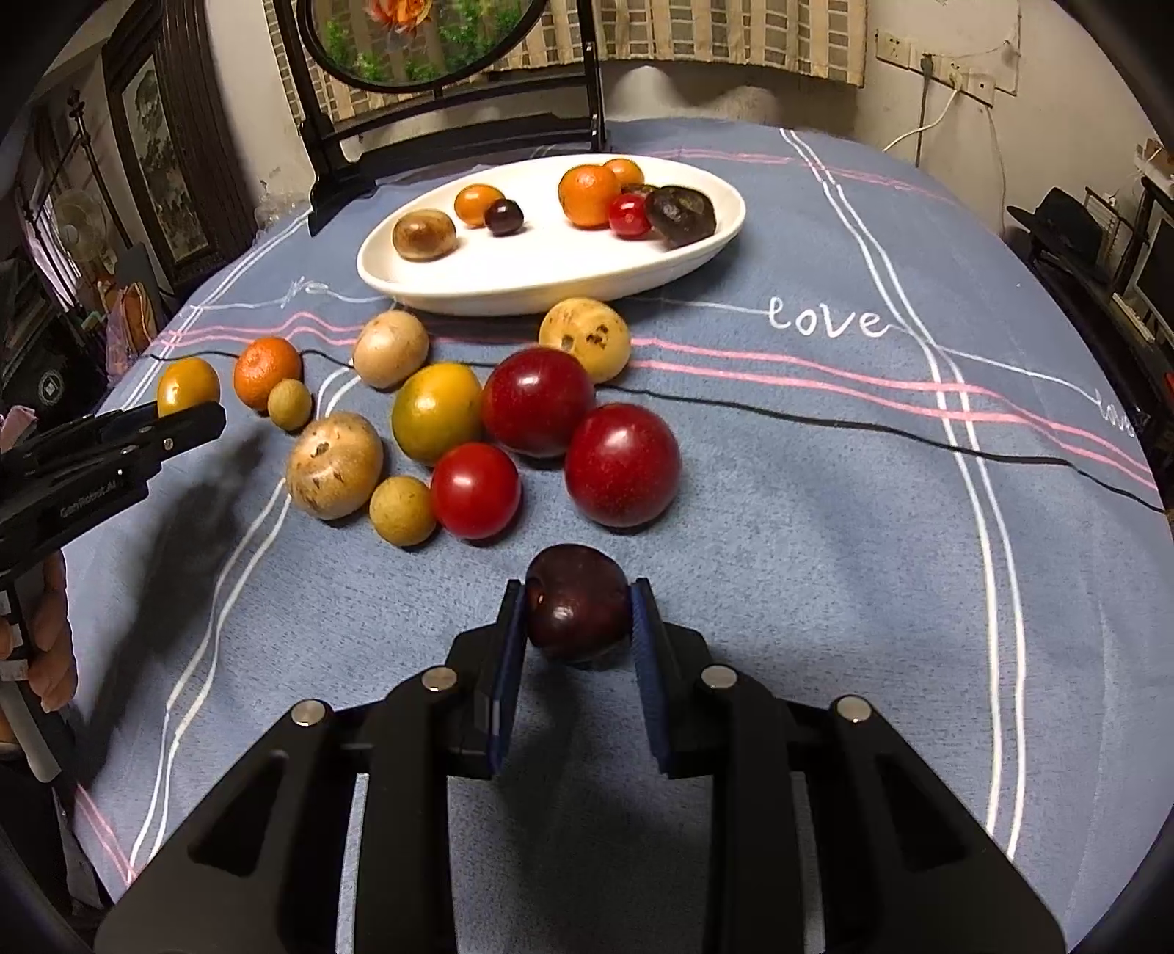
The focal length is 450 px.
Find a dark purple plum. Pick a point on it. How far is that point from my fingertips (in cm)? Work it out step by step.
Where the fingertips would meet: pixel (584, 603), depth ≈ 12.9 cm
Dark purple plum: pixel (578, 602), depth ≈ 10.8 cm
Forward = object depth - fingertip depth = 10.8 - 12.9 = -2.1 cm
Right of the fingertips ≈ -0.2 cm
Down from the fingertips ≈ -0.6 cm
Straight-line distance = √(forward² + right² + down²) = √((-2.1)² + (-0.2)² + (-0.6)²) = 2.2 cm
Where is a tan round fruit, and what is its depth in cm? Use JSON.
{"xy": [334, 464], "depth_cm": 15.3}
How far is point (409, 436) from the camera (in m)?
0.16
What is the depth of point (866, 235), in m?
0.24
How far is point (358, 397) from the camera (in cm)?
21.1
